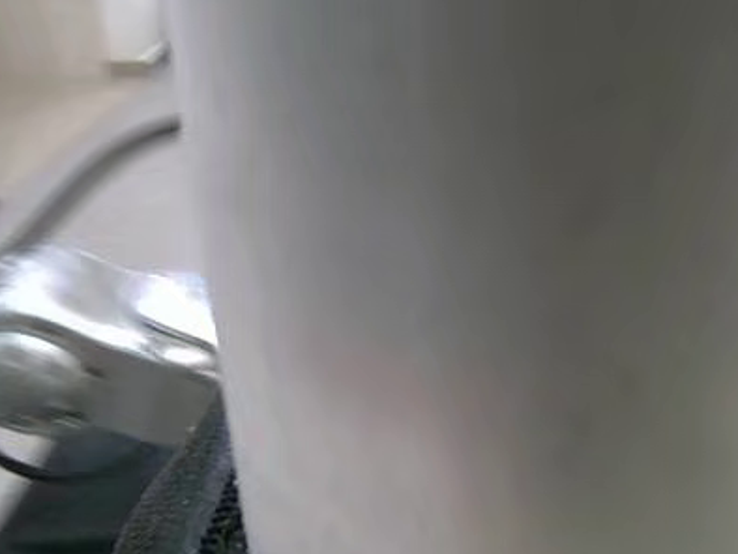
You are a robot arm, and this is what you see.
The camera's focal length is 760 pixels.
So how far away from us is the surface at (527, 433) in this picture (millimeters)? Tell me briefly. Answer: The surface at (527, 433) sits 56 mm from the camera.
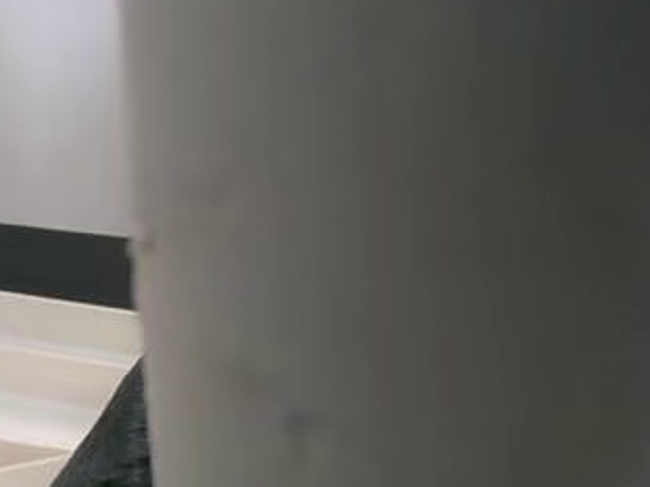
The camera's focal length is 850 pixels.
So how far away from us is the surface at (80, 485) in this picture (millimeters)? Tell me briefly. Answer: The surface at (80, 485) sits 72 mm from the camera.
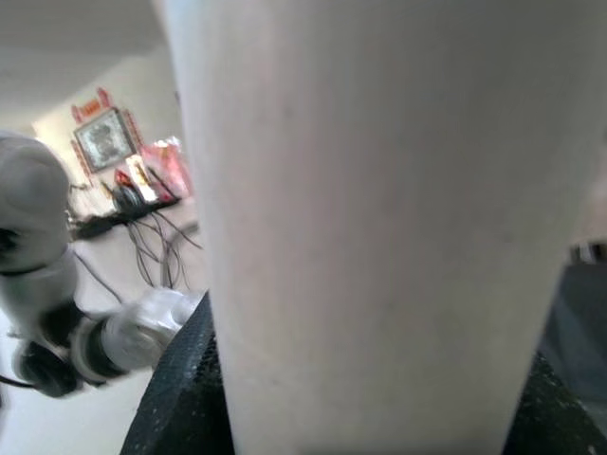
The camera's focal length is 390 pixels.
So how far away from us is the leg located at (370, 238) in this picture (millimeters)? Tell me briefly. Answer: The leg located at (370, 238) sits 51 mm from the camera.
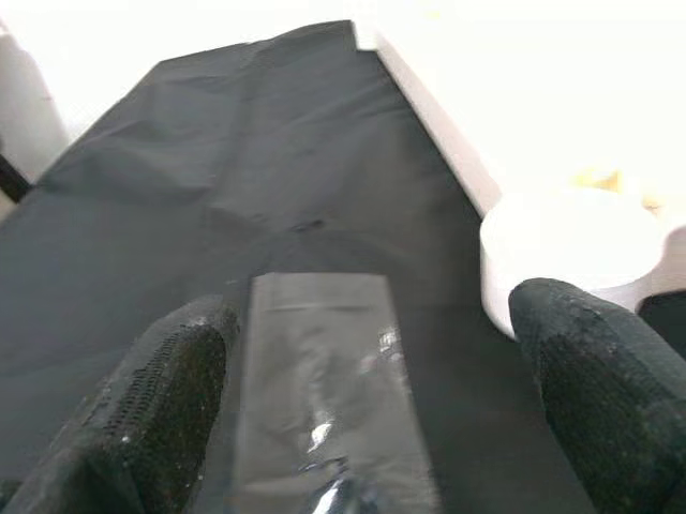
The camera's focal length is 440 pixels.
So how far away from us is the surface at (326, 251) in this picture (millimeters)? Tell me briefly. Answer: The surface at (326, 251) sits 251 mm from the camera.
